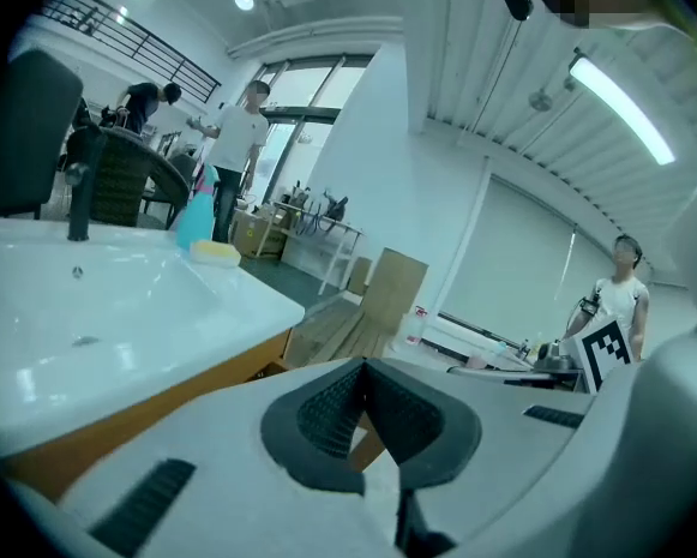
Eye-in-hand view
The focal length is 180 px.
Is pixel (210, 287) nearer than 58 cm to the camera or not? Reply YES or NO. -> YES
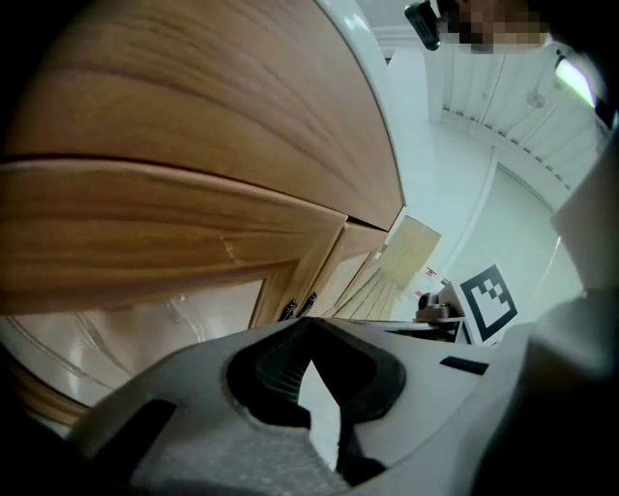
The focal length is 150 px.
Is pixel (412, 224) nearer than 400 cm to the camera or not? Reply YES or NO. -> YES
